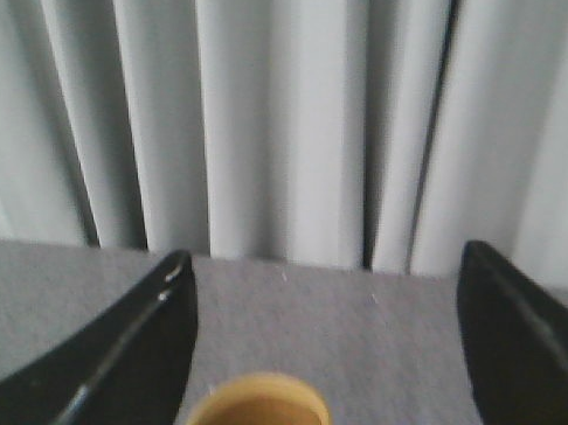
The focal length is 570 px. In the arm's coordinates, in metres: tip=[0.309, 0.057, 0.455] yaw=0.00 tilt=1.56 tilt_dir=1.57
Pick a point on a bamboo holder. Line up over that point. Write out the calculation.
Bamboo holder: at (258, 398)
Going straight down, the gripper lands: below the image
Gap right in the image ≈ -0.063 m
Gap up in the image ≈ 0.179 m
Image right, in the arm's axes = (cos(yaw), sin(yaw)) = (cos(0.00), sin(0.00)) = (1.000, 0.000)
Image up, in the arm's axes = (-sin(yaw), cos(yaw)) = (0.000, 1.000)
Move = gap right × image right + gap up × image up = -0.063 × (1.000, 0.000) + 0.179 × (0.000, 1.000) = (-0.063, 0.179) m
Goal = tip + move = (0.309, 0.057) + (-0.063, 0.179) = (0.246, 0.236) m
Length of the move = √((-0.063)² + 0.179²) = 0.190 m
Lined up to begin with (within 0.02 m)? 0.190 ≥ 0.02, so no
